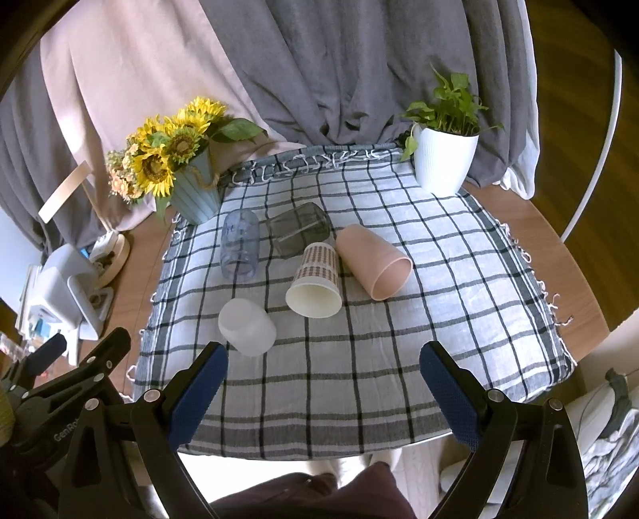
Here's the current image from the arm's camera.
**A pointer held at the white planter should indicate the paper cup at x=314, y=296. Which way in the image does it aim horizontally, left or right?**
Left

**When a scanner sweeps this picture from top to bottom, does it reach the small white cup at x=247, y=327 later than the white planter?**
Yes

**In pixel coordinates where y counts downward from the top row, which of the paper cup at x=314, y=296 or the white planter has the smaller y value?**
The white planter

